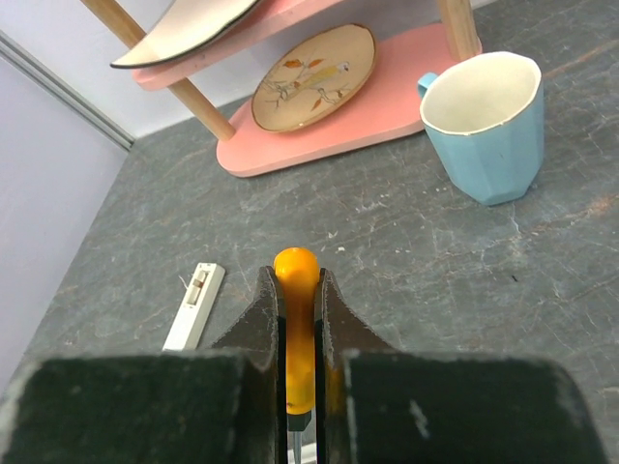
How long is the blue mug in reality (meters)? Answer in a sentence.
The estimated length of the blue mug is 0.122 metres.

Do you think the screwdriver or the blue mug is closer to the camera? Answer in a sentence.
Between the screwdriver and the blue mug, the one closer to the camera is the screwdriver.

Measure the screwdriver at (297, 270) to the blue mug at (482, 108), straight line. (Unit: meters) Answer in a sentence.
Going straight from the screwdriver at (297, 270) to the blue mug at (482, 108) covers 0.270 metres.

